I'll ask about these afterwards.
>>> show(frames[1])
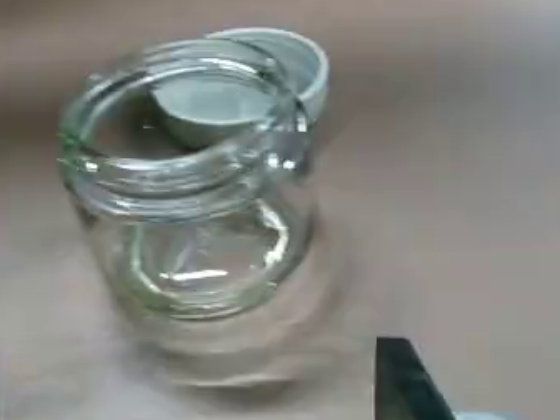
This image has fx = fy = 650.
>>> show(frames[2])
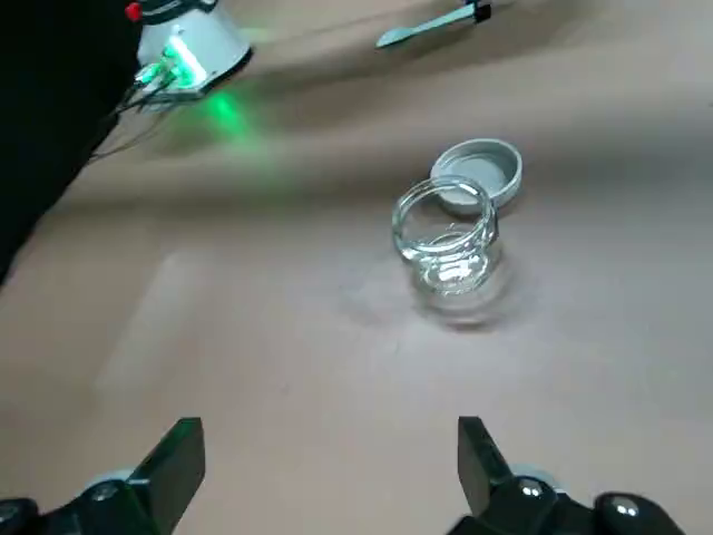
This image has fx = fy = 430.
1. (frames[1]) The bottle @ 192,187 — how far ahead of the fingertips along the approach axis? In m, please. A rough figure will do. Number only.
0.06
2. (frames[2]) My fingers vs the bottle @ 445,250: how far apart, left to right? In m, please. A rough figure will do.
right 0.08
